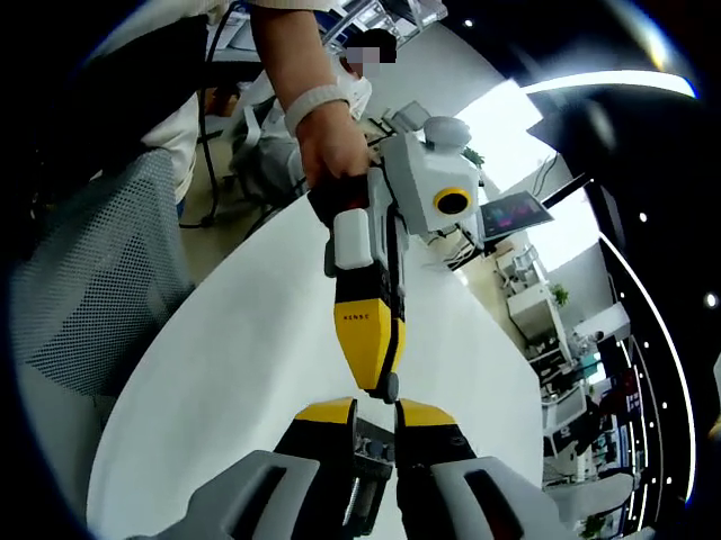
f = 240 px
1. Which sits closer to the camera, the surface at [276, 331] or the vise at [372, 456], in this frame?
Closer: the vise at [372, 456]
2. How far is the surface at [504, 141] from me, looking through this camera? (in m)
3.081 metres, roughly.
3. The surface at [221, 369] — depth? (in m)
It's 0.201 metres away.
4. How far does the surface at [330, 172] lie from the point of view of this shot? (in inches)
Somewhere near 6.4 inches.
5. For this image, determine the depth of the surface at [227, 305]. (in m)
Depth: 0.237 metres.
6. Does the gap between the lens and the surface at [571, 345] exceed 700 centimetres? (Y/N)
N
